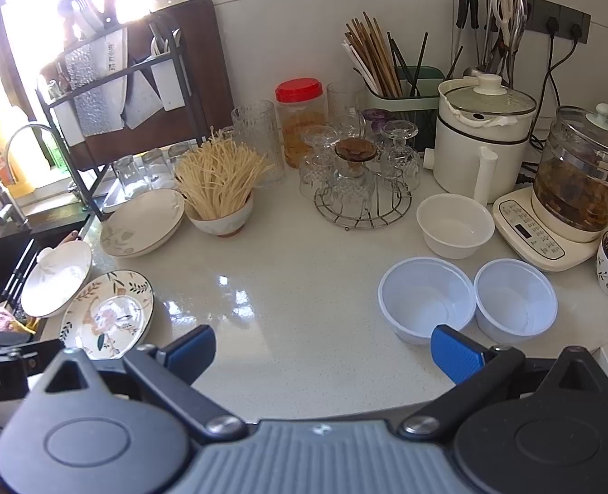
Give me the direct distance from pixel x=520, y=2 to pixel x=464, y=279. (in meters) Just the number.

0.511

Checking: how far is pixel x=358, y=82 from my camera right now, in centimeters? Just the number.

58.4

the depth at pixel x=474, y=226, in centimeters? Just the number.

47.1

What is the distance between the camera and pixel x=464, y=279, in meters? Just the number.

0.378

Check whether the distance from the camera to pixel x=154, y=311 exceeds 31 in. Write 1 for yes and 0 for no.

0

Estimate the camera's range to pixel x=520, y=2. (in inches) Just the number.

15.0

